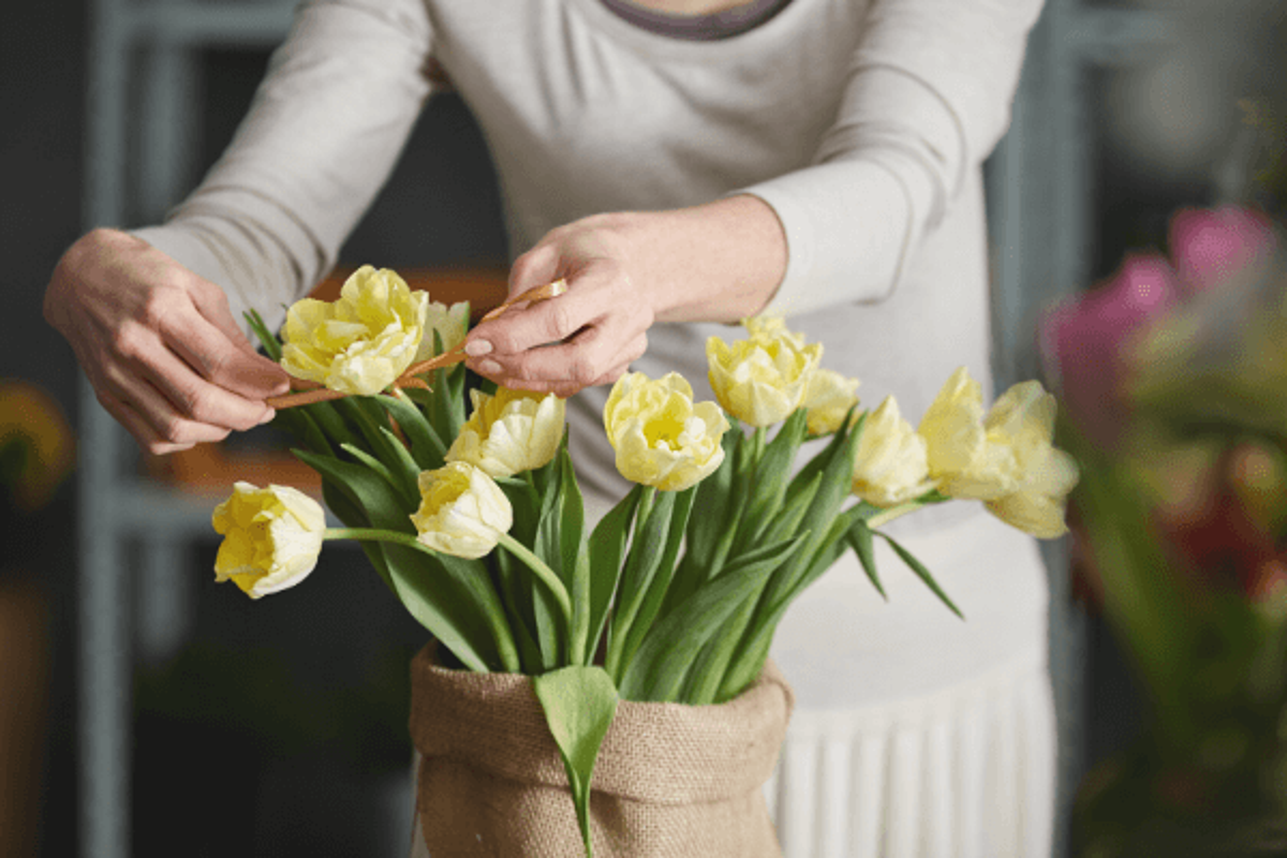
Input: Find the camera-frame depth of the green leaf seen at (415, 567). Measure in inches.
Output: 29.3 in.
